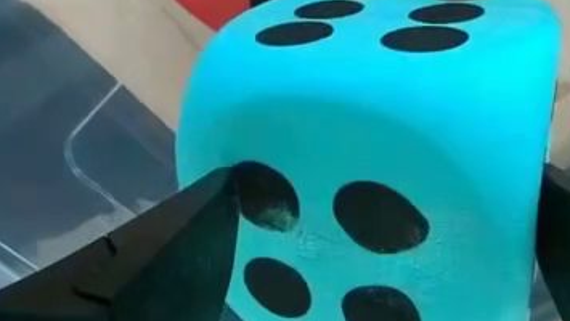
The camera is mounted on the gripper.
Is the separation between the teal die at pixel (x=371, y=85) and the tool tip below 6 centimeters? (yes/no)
Yes
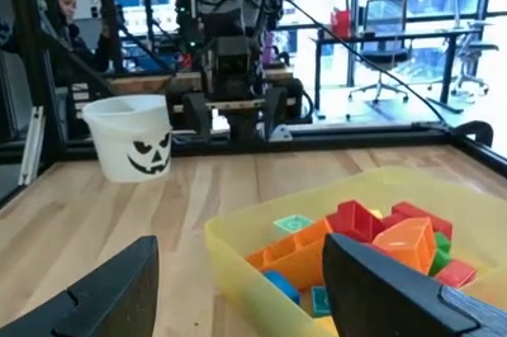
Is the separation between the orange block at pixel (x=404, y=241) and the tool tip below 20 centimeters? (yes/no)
No
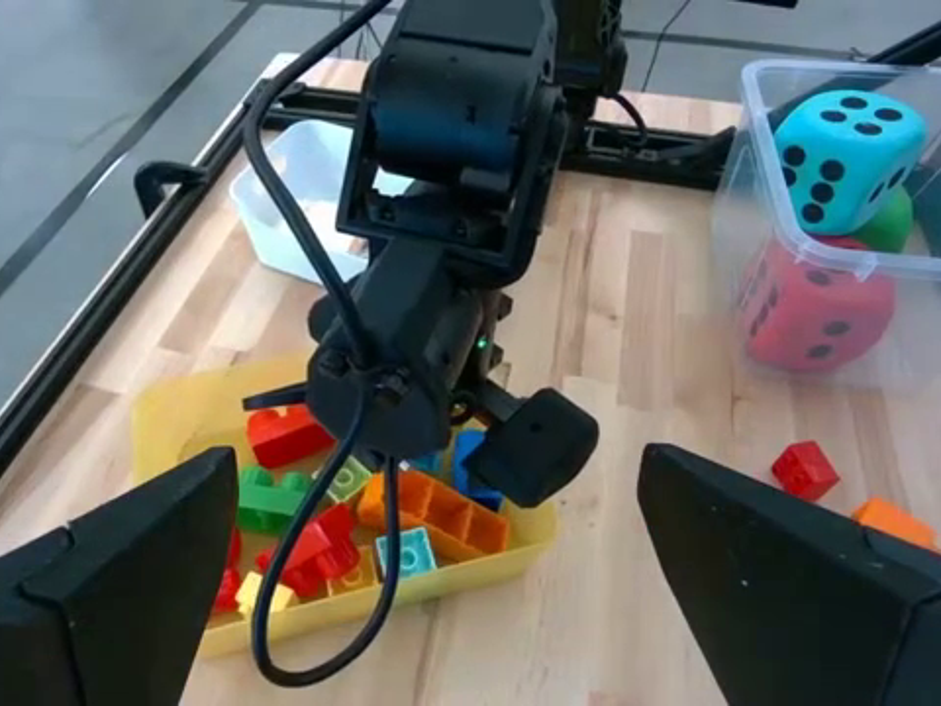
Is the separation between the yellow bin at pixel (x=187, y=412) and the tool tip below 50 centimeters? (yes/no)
Yes
